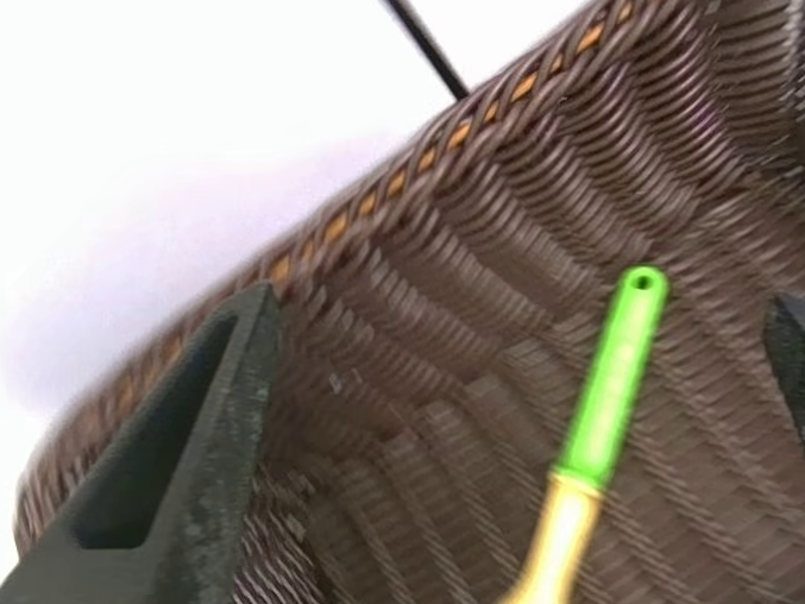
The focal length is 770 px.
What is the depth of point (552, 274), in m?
0.263
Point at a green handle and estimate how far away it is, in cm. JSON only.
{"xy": [591, 448], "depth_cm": 26.0}
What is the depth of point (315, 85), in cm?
18.3
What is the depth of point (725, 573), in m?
0.242
